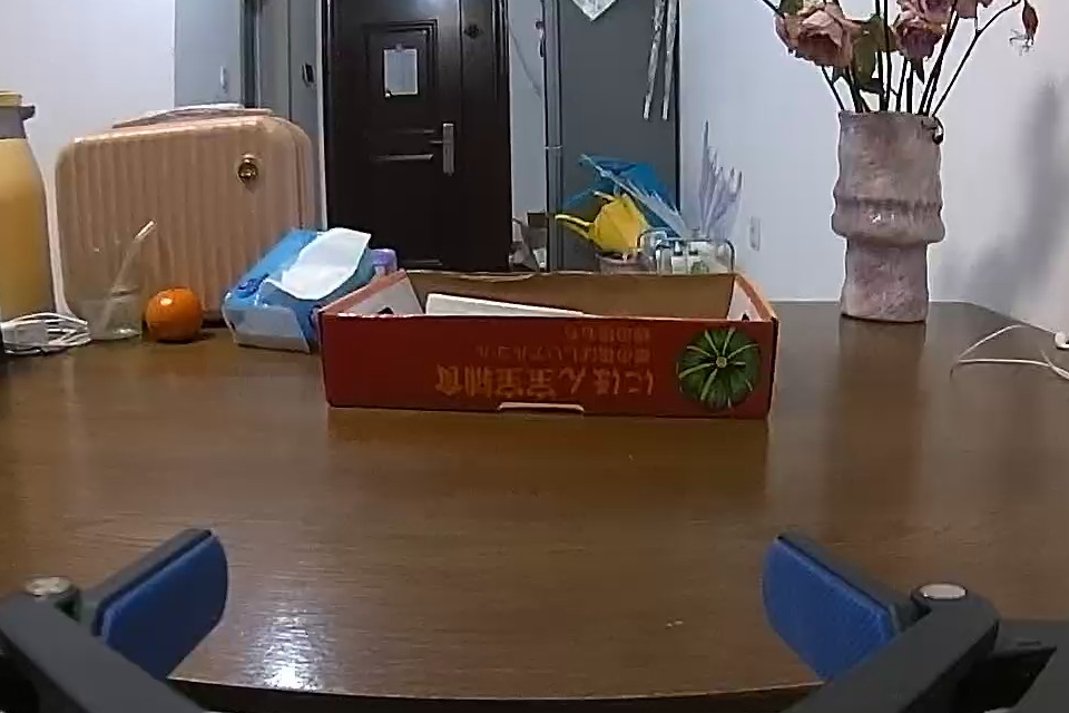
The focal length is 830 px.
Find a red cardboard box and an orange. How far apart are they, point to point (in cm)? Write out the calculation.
Red cardboard box: pixel (653, 345), depth ≈ 56.4 cm
Orange: pixel (170, 320), depth ≈ 84.6 cm
Gap across the image ≈ 46.0 cm
Depth gap = 84.6 - 56.4 = 28.2 cm
Distance = sqrt(gap across the image^2 + depth gap^2) = sqrt(46.0^2 + 28.2^2) = 54.0 cm
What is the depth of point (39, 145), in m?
2.960
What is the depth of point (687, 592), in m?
0.344
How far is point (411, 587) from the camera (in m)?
0.355
